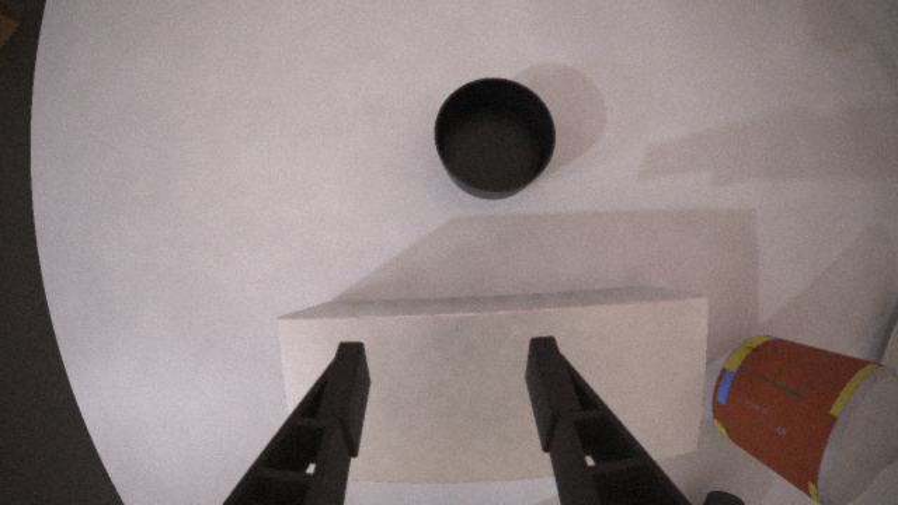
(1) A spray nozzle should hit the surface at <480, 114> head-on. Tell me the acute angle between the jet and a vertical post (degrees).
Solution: 1
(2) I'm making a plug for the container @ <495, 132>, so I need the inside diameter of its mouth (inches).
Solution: 2.2
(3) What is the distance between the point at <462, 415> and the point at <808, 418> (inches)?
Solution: 6.4
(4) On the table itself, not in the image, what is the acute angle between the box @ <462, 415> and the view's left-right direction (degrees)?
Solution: 3
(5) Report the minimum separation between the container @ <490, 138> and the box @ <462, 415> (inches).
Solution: 2.0
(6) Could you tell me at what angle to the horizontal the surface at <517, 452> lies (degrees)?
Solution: 0
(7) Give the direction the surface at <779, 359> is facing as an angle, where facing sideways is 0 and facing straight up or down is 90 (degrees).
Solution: 0
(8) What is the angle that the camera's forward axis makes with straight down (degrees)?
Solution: 3
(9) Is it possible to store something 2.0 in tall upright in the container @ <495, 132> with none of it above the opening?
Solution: No
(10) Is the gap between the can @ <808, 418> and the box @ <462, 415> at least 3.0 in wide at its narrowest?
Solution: No
